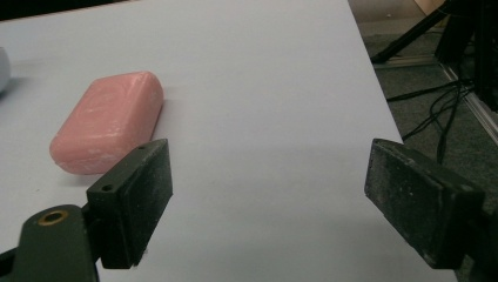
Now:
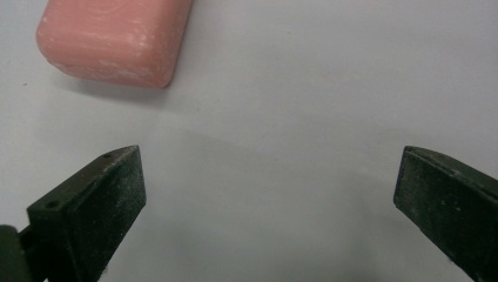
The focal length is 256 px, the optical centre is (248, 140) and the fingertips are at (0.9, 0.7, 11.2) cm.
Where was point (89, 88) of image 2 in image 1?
[84, 182]
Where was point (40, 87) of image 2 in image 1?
[48, 189]
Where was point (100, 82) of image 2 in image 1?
[91, 175]
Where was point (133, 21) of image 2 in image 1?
[112, 122]
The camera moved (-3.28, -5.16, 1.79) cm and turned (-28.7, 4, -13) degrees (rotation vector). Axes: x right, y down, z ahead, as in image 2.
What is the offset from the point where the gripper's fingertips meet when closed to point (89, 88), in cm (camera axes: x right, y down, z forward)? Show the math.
Match in image 1: (84, 182)
Lens distortion: small
With the camera's turn undone = (84, 182) rotated by (28.7, -4, 13) degrees = (51, 2)
Shift in y = 2 − 88 = -86 px
Pixels from centre = 2 − 140 = -138 px
Depth = (focal length × move down − pixels from centre × move ahead) ÷ shift = (256 × (-5.16) − (-138) × 1.79) ÷ (-86) = (-1320.96 − (-247.02)) ÷ (-86) = -1073.94 ÷ (-86) = 12.5 cm
Right of the camera = (x − centre x) × depth ÷ focal length = (89 − 248) × 12.5 ÷ 256 = -7.8 cm
Down from the camera = (y − centre y) × depth ÷ focal length = (88 − 140) × 12.5 ÷ 256 = -2.5 cm
Offset = (right, down, depth) − fingertips = (-7.8, -2.5, 12.5) − (0.9, 0.7, 11.2) = (-8.7, -3.2, 1.3) cm
Between the fingers? no
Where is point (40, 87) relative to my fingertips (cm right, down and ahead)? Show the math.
Match in image 1: (48, 189)
Lens distortion: small
With the camera's turn undone = (48, 189) rotated by (28.7, -4, 13) degrees = (8, 0)
Shift in y = 0 − 87 = -87 px
Pixels from centre = 0 − 140 = -140 px
Depth = (focal length × move down − pixels from centre × move ahead) ÷ shift = (256 × (-5.16) − (-140) × 1.79) ÷ (-87) = (-1320.96 − (-250.6)) ÷ (-87) = -1070.36 ÷ (-87) = 12.3 cm
Right of the camera = (x − centre x) × depth ÷ focal length = (40 − 248) × 12.3 ÷ 256 = -10.0 cm
Down from the camera = (y − centre y) × depth ÷ focal length = (87 − 140) × 12.3 ÷ 256 = -2.5 cm
Offset = (right, down, depth) − fingertips = (-10.0, -2.5, 12.3) − (0.9, 0.7, 11.2) = (-10.9, -3.2, 1.1) cm
Between the fingers? no
